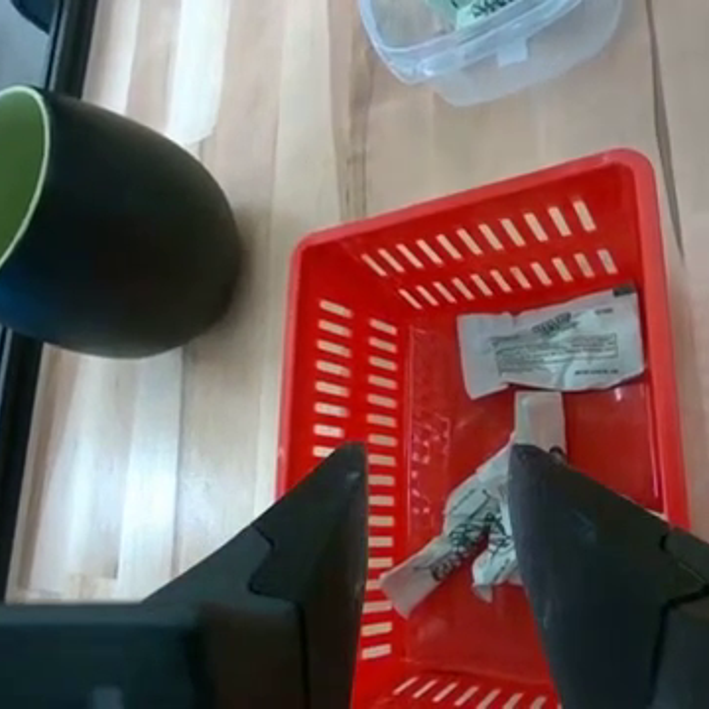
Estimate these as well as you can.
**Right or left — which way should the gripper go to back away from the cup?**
right

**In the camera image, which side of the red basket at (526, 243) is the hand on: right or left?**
left

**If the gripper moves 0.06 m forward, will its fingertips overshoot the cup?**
no

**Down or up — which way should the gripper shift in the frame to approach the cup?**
up

